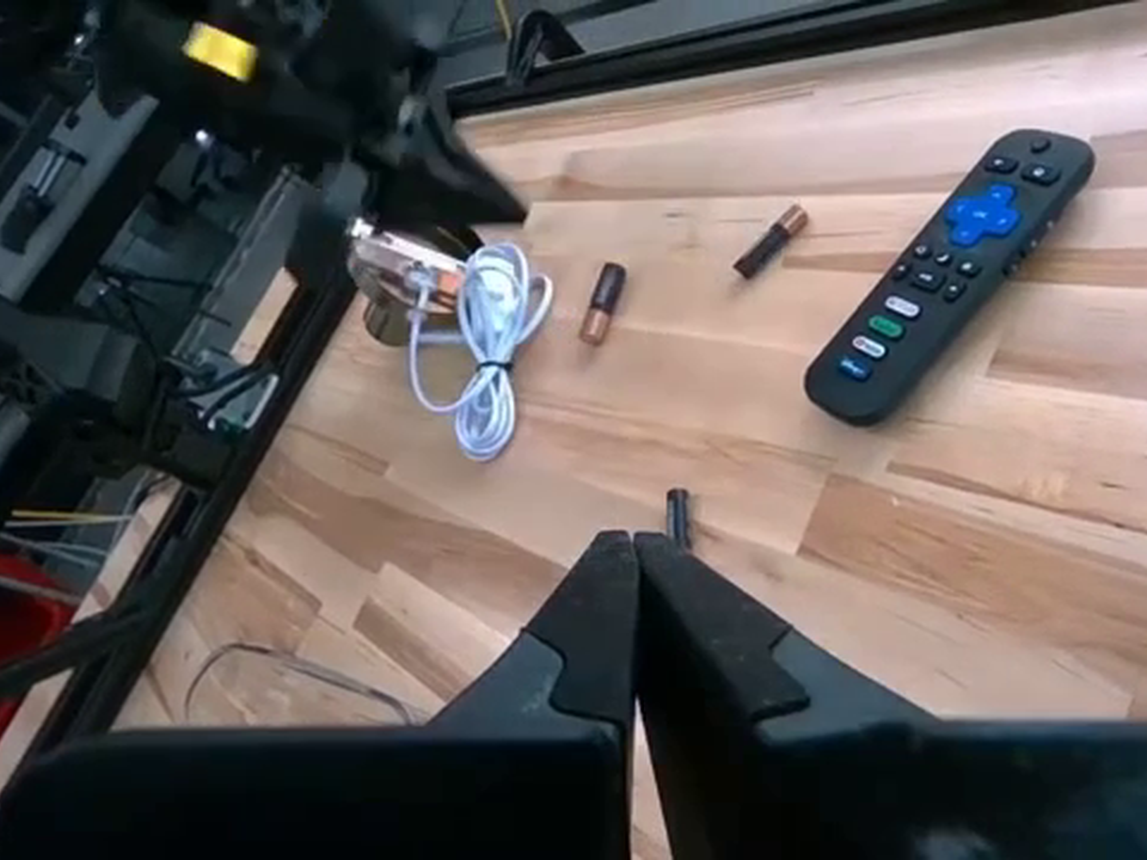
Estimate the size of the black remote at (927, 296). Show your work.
Physical size ≈ 14.3 cm
Edges: (827, 412), (1066, 136)
Size in pixels = √((1066 - 827)² + (412 - 136)²) = 365 px
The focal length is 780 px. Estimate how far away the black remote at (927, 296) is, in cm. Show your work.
Depth = focal length × physical size / size in pixels = 780 × 14.3 / 365 = 30.6 cm
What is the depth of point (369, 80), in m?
0.36
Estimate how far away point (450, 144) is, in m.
0.41
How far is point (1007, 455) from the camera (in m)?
0.28
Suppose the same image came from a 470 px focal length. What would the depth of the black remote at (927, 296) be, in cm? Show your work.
Depth = focal length × physical size / size in pixels = 470 × 14.3 / 365 = 18.4 cm
